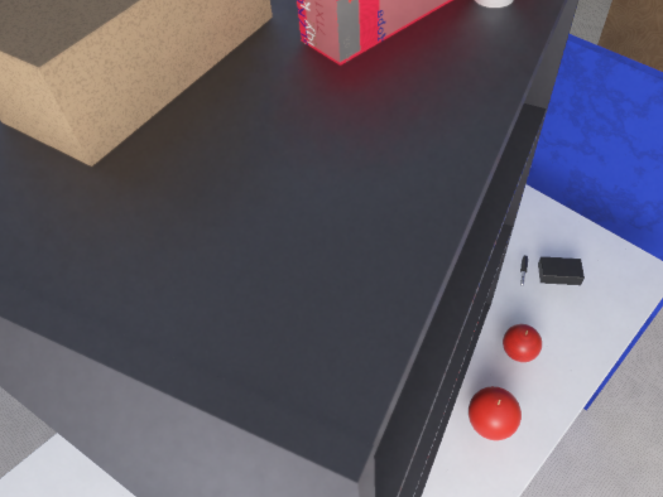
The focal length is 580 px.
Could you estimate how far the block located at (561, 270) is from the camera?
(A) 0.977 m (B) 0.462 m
A
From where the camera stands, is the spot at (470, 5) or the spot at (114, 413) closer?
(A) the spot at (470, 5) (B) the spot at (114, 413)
B
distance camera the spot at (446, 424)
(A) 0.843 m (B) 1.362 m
A
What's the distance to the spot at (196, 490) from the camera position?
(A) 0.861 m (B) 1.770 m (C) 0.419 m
C
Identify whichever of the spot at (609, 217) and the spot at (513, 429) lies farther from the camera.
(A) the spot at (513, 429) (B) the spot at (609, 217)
B
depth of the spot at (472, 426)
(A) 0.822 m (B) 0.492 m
A
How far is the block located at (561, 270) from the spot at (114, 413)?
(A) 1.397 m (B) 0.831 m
B
